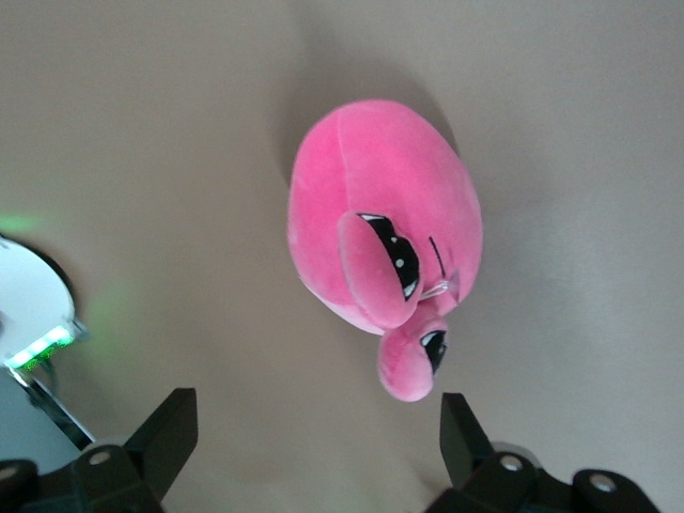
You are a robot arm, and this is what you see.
| depth at pixel (501, 434) | 49.1 centimeters |
| depth to pixel (241, 244) | 44.5 centimeters |
| pixel (644, 112) depth estimate | 29.4 centimeters |
